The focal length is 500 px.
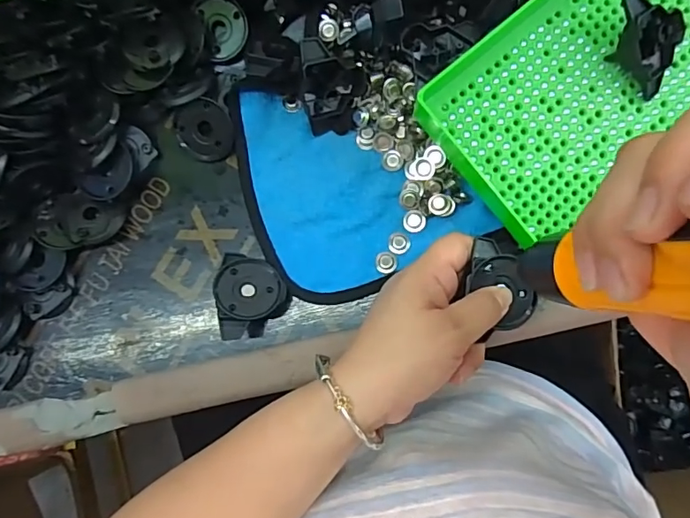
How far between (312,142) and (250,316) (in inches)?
4.95

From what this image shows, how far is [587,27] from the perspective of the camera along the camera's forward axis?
0.31 meters

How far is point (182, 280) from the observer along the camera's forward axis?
34.9cm

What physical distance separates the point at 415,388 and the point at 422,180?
0.14 metres

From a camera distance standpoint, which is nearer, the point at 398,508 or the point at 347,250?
the point at 398,508

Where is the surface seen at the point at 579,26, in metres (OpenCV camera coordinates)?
(0.145, -0.143, 0.306)

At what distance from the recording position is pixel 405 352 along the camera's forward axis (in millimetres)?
254

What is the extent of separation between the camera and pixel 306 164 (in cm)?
34.4

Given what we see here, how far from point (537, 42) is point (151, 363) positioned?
1.073ft

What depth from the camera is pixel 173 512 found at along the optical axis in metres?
0.27

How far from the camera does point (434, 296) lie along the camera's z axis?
26.9cm

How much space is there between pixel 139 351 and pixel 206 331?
48 mm

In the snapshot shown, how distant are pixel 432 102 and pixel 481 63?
39 millimetres

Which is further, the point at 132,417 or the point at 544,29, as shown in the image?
the point at 132,417

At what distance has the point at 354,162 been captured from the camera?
34.1 centimetres

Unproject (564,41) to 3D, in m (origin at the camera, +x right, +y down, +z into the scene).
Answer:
(0.135, -0.134, 0.306)

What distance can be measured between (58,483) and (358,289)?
0.47 meters

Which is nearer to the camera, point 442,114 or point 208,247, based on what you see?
point 442,114

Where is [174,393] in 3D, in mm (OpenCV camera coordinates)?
(-114, 90, 336)

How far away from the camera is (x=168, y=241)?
1.154 feet

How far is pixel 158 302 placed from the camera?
347 millimetres
